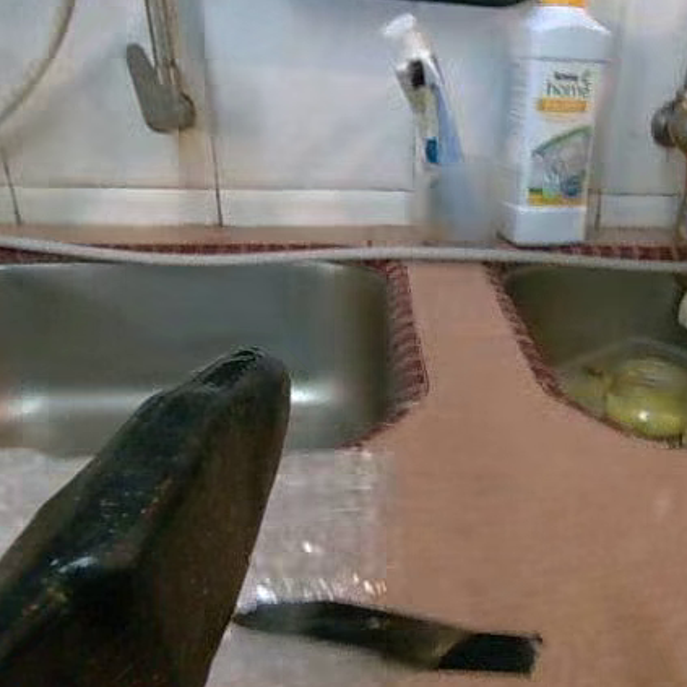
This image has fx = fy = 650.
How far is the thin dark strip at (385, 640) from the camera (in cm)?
19.5
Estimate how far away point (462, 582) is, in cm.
22.6
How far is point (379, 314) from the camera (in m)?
0.526
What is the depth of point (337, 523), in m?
0.230
